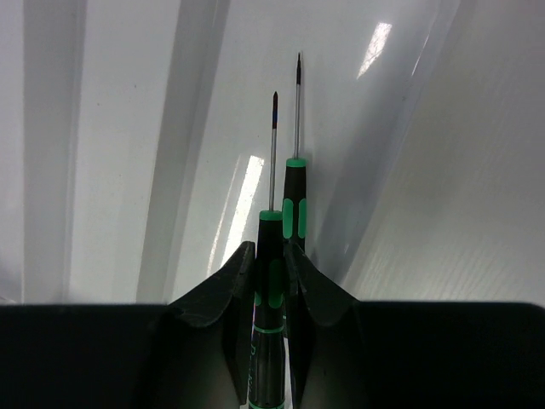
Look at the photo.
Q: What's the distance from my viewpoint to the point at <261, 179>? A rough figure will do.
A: Somewhere near 18 centimetres.
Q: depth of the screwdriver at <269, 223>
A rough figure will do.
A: 14 centimetres.
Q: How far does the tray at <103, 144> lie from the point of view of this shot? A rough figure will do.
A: Its depth is about 20 centimetres.
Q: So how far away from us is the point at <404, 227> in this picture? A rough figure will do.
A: It's about 17 centimetres away.
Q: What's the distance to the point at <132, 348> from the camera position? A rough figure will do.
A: It's about 3 centimetres away.
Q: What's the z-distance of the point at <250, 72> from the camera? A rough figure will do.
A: The depth is 17 centimetres.
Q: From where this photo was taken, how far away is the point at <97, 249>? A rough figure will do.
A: Around 23 centimetres.
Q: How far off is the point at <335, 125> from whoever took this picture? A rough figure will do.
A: 16 centimetres from the camera.
